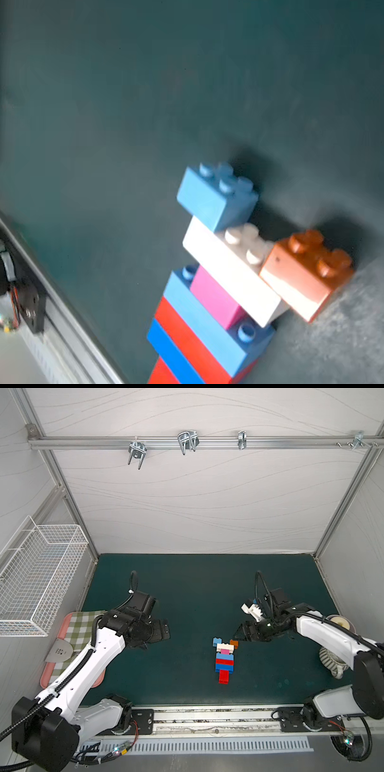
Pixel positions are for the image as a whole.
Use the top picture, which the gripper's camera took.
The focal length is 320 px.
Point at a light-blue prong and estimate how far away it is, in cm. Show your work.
Location: (217, 197)
Edges: (184, 172), (249, 219)
Size in pixels = √((249 − 184)² + (219 − 172)²) = 80 px
True size ≈ 4.6 cm
Distance = focal length × true size / size in pixels = 320 × 4.6 / 80 = 18.4 cm
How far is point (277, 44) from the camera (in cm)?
17.5
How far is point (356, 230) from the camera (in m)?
0.158
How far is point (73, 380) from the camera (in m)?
0.371
